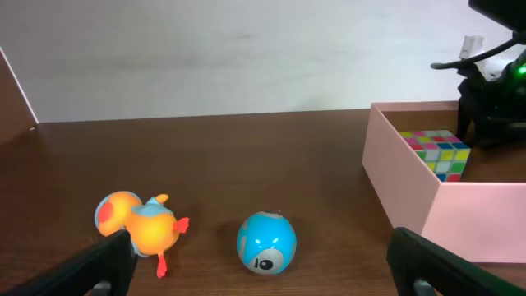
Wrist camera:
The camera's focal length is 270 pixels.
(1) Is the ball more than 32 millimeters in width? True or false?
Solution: true
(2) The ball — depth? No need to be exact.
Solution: 244 millimeters
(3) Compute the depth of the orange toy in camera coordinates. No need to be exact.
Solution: 273 millimeters
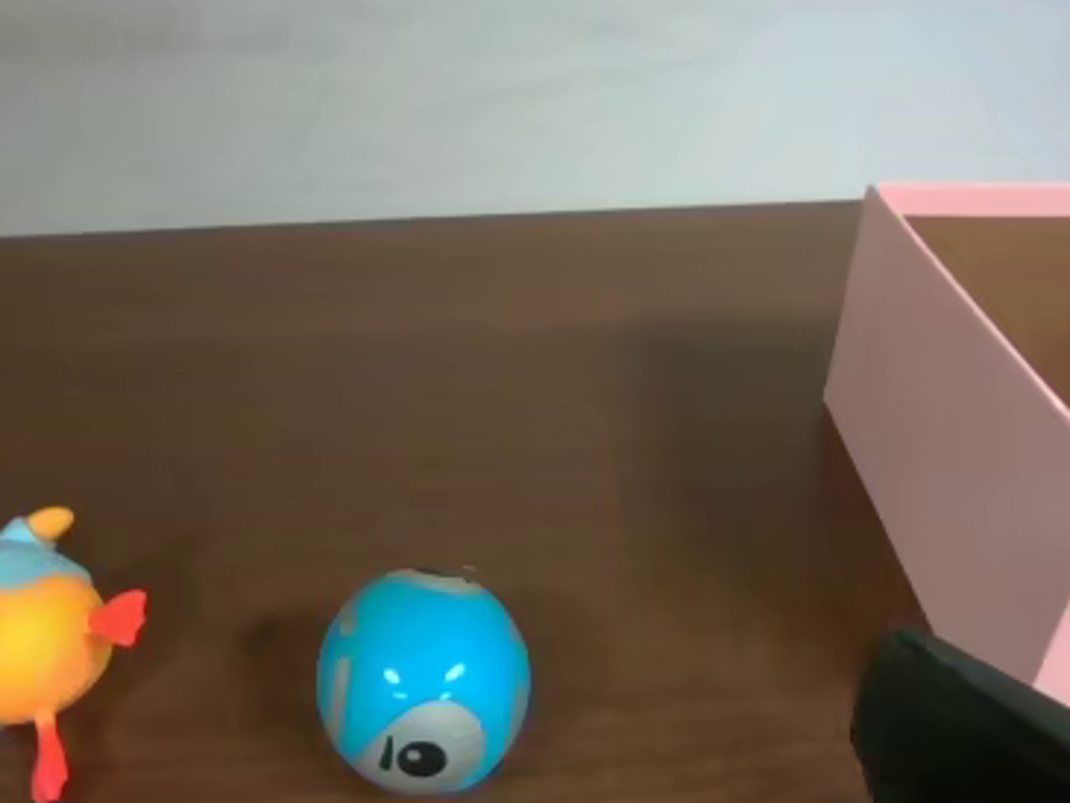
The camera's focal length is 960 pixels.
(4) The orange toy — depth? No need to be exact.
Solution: 273 millimeters
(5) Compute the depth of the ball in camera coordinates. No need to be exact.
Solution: 244 millimeters
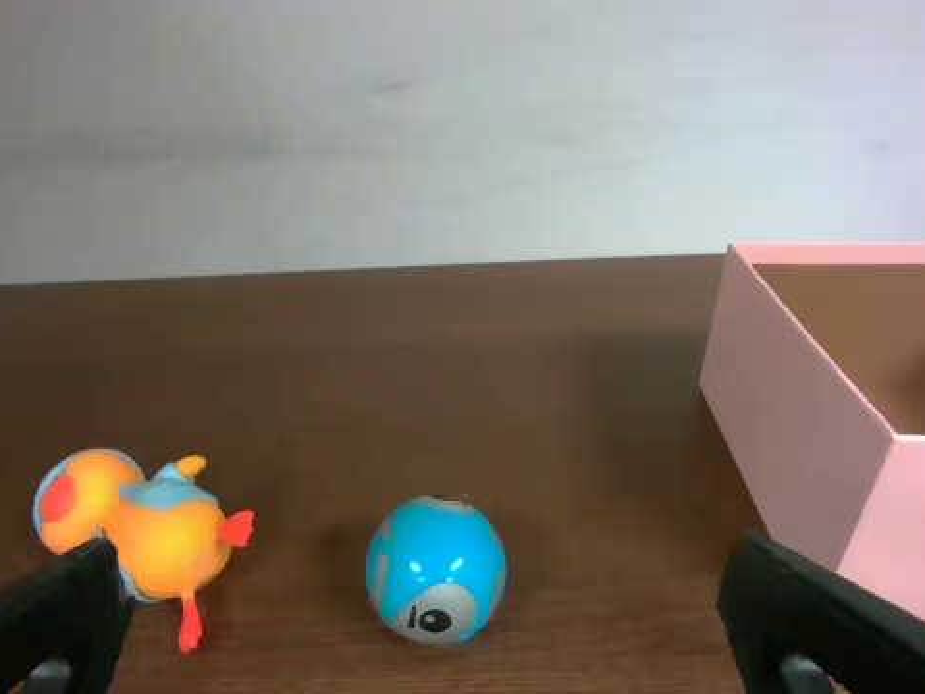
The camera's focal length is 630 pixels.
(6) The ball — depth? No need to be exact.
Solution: 244 millimeters
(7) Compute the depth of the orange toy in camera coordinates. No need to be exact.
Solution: 273 millimeters
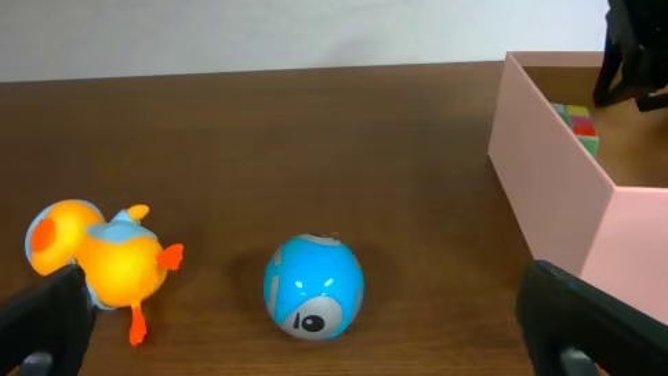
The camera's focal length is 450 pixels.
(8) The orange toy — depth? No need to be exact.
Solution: 272 millimeters
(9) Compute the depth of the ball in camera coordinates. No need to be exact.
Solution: 244 millimeters
